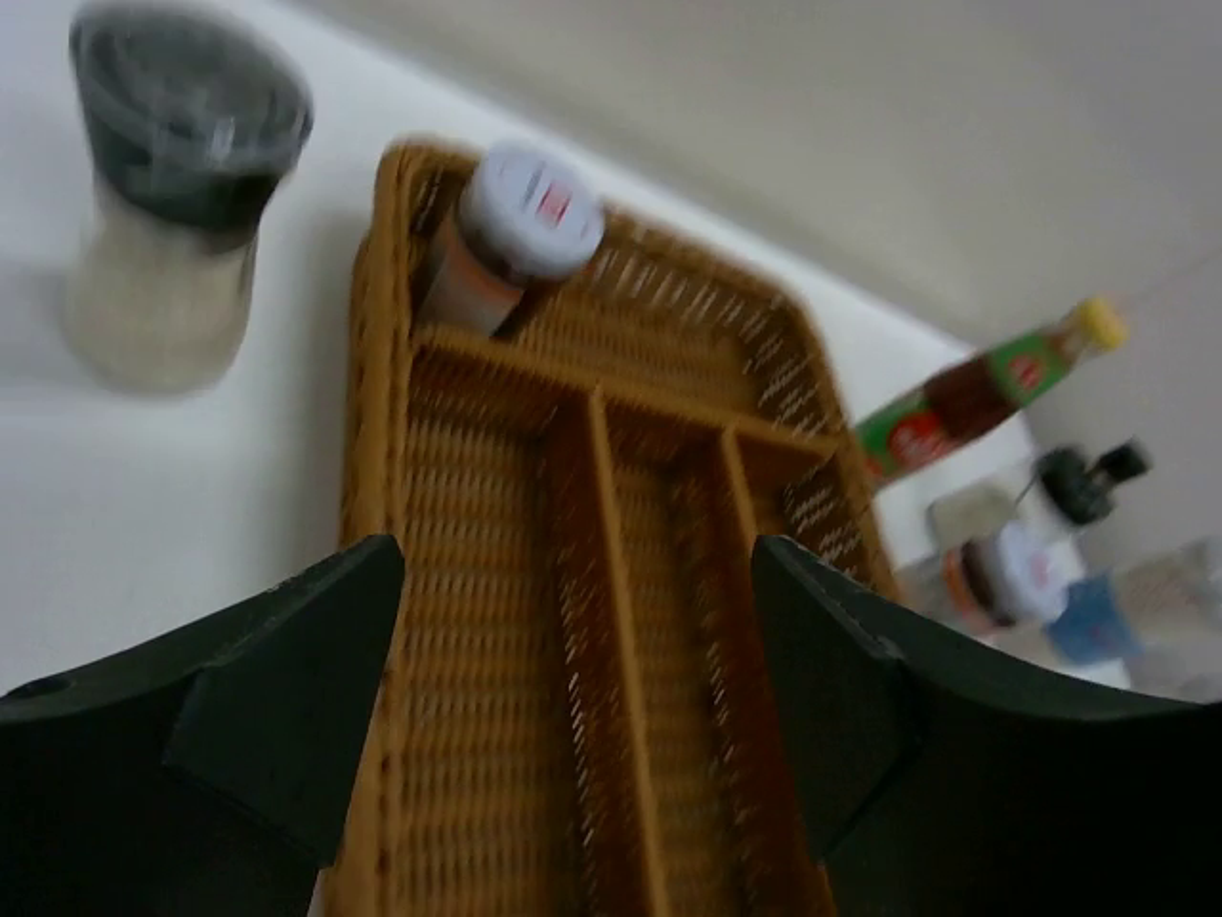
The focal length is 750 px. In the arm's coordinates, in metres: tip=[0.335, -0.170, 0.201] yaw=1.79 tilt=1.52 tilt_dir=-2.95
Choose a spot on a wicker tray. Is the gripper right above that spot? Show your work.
Wicker tray: at (575, 478)
Spot straight below the gripper: (314, 752)
Error right in the image ≈ 0.081 m
Error up in the image ≈ 0.128 m
Image right, in the arm's axes = (cos(yaw), sin(yaw)) = (cos(1.79), sin(1.79)) = (-0.217, 0.976)
Image up, in the arm's axes = (-sin(yaw), cos(yaw)) = (-0.976, -0.217)
Move = error right × image right + error up × image up = 0.081 × (-0.217, 0.976) + 0.128 × (-0.976, -0.217) = (-0.143, 0.051) m
Target = tip + move = (0.335, -0.170) + (-0.143, 0.051) = (0.192, -0.119) m
Length of the move = √((-0.143)² + 0.051²) = 0.152 m
Lined up (within 0.02 m)? 0.152 ≥ 0.02, so no
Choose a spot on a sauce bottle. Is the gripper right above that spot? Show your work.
Sauce bottle: at (974, 396)
Spot straight below the gripper: (314, 752)
Error right in the image ≈ 0.322 m
Error up in the image ≈ 0.238 m
Image right, in the arm's axes = (cos(yaw), sin(yaw)) = (cos(1.79), sin(1.79)) = (-0.217, 0.976)
Image up, in the arm's axes = (-sin(yaw), cos(yaw)) = (-0.976, -0.217)
Move = error right × image right + error up × image up = 0.322 × (-0.217, 0.976) + 0.238 × (-0.976, -0.217) = (-0.302, 0.263) m
Target = tip + move = (0.335, -0.170) + (-0.302, 0.263) = (0.033, 0.093) m
Length of the move = √((-0.302)² + 0.263²) = 0.400 m
Lined up (within 0.02 m)? 0.400 ≥ 0.02, so no
